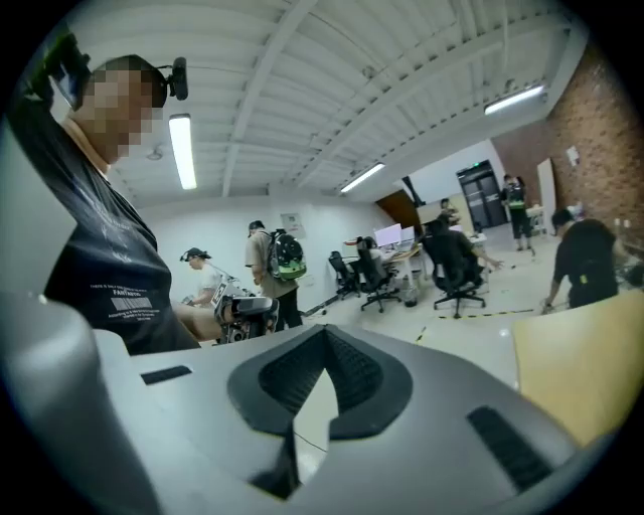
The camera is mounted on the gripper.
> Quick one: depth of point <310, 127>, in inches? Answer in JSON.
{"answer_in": 73.1}
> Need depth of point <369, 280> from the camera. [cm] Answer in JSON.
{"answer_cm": 227.3}
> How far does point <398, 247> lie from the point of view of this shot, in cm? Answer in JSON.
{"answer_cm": 280.7}
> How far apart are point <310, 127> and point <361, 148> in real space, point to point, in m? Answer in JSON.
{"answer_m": 1.303}
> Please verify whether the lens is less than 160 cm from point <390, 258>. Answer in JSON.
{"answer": false}
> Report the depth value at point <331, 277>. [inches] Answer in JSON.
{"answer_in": 142.0}
